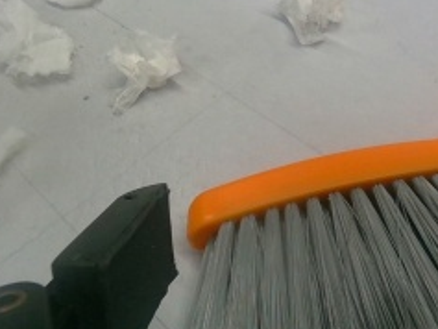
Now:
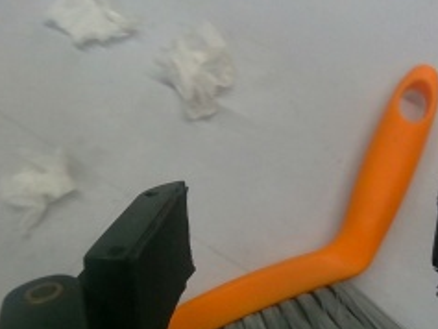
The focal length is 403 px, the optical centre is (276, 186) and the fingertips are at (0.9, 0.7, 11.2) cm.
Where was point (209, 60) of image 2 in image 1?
out of view
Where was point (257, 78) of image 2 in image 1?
[365, 24]
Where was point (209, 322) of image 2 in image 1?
[295, 190]
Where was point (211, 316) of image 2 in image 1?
[299, 185]
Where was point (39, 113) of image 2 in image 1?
[155, 25]
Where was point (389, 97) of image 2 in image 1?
out of view
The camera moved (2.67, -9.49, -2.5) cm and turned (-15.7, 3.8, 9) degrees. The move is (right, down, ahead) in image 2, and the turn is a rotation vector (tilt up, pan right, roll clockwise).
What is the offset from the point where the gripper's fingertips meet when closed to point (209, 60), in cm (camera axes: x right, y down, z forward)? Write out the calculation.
In image 1: out of view, so can't triangulate
Estimated depth ≈ 21.1 cm
Right of the camera = (x − centre x) × depth / focal length = (209 − 276) × 21.1 / 403 = -3.5 cm
Down from the camera = (y − centre y) × depth / focal length = (60 − 186) × 21.1 / 403 = -6.6 cm
From the fingertips = (right, down, depth) − fingertips = (-3.5, -6.6, 21.1) − (0.9, 0.7, 11.2) = (-4.4, -7.3, 9.9) cm
If I closed now, would that point be between the fingertips? no
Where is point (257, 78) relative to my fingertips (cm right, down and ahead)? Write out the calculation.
In image 1: (365, 24)
Lens distortion: small
Corrected for the turn = (365, 24) rotated by (15.7, -3.8, -9) degrees = (310, -134)
Parallax in y = -134 − 78 = -212 px
Pixels from centre = -134 − 186 = -320 px
Depth = (focal length × move down − pixels from centre × move ahead) / parallax = (403 × (-9.49) − (-320) × (-2.5)) / (-212) = (-3824.47 − 800) / (-212) = -4624.47 / (-212) = 21.8 cm
Right of the camera = (x − centre x) × depth / focal length = (257 − 276) × 21.8 / 403 = -1.0 cm
Down from the camera = (y − centre y) × depth / focal length = (78 − 186) × 21.8 / 403 = -5.8 cm
From the fingertips = (right, down, depth) − fingertips = (-1.0, -5.8, 21.8) − (0.9, 0.7, 11.2) = (-1.9, -6.5, 10.6) cm
If I closed now, would that point be between the fingertips? no
